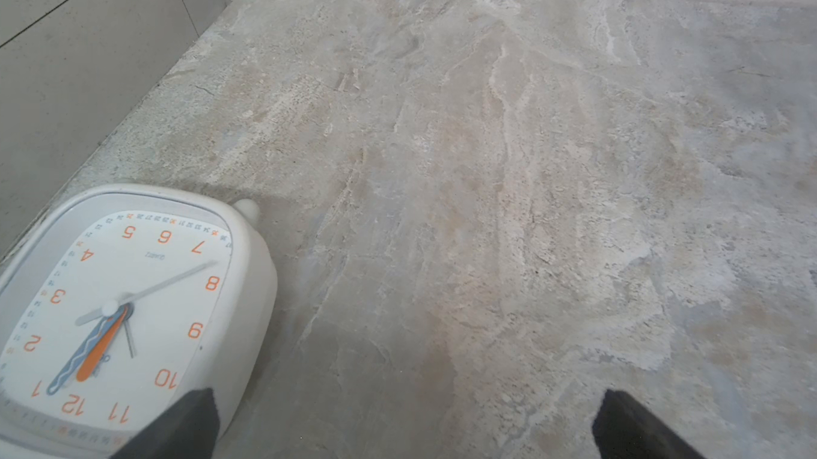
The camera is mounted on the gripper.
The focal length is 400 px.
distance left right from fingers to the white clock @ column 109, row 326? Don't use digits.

left ten centimetres

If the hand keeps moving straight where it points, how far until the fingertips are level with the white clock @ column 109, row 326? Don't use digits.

five centimetres

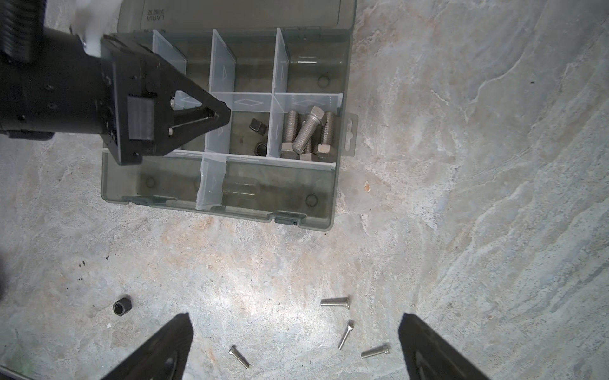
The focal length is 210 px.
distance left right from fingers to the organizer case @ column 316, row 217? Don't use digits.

right three centimetres

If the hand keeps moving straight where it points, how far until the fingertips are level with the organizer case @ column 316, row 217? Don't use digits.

eighteen centimetres

